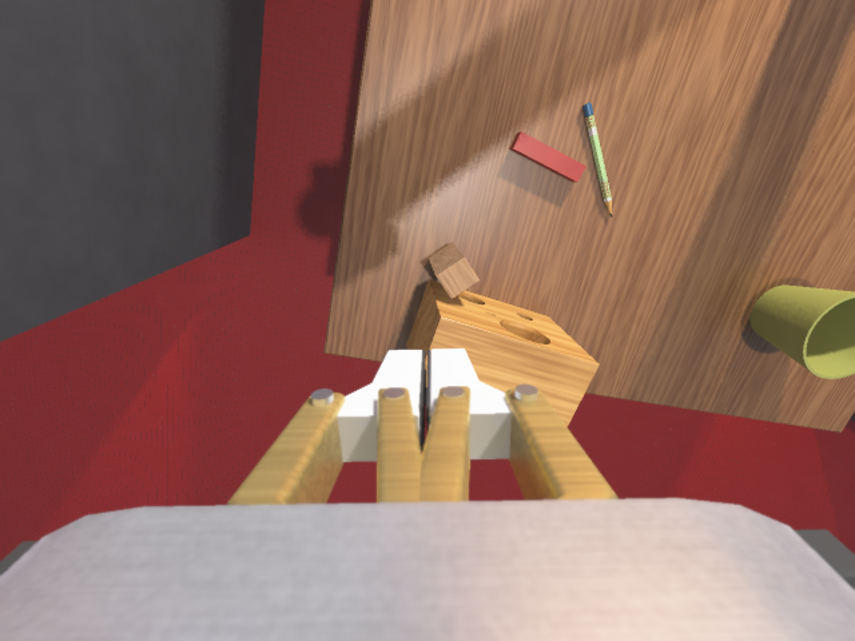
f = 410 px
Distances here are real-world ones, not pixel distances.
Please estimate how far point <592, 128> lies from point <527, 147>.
0.066 metres.
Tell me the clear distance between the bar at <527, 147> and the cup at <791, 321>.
0.259 metres.
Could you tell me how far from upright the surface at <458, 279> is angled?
90°.
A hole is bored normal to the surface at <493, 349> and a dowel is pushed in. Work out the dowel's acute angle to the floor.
90°.
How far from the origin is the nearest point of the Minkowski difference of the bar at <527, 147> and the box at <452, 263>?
0.102 metres.
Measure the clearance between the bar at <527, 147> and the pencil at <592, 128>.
0.013 metres.
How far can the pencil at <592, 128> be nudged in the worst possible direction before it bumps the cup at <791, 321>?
0.206 metres.
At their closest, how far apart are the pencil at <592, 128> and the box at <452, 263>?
0.151 metres.
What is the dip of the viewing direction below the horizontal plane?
70°.
